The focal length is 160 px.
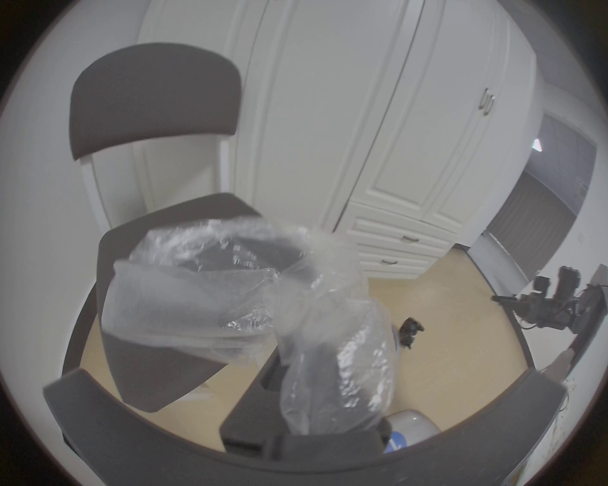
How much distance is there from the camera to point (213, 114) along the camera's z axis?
289 mm

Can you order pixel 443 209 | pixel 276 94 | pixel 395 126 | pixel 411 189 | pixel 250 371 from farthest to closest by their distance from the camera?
pixel 443 209 → pixel 411 189 → pixel 250 371 → pixel 395 126 → pixel 276 94

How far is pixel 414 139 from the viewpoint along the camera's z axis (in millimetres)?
421

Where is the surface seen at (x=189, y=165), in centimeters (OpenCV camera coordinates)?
(-36.8, -25.1, 43.3)

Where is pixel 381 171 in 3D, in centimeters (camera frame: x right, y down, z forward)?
(26.6, -24.8, 50.3)

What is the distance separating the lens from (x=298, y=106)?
36.3 centimetres

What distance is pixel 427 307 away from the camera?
87.5 centimetres

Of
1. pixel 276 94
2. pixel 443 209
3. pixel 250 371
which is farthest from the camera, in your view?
pixel 443 209

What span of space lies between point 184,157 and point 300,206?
1.400 ft

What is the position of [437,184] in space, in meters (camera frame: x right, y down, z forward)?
(0.552, -0.243, 0.535)

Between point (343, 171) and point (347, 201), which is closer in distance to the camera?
point (343, 171)

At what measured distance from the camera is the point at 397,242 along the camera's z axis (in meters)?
0.730

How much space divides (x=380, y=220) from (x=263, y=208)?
18.27 inches

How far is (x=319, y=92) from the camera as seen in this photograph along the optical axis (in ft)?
1.106

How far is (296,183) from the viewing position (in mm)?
522

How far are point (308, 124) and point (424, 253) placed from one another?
89.1cm

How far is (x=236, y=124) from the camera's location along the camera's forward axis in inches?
13.66

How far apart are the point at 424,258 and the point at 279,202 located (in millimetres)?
902

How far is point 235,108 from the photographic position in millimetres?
316

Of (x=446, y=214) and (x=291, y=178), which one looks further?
(x=446, y=214)

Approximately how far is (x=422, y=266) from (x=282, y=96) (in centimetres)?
114.9

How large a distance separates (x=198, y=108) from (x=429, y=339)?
133.1 cm
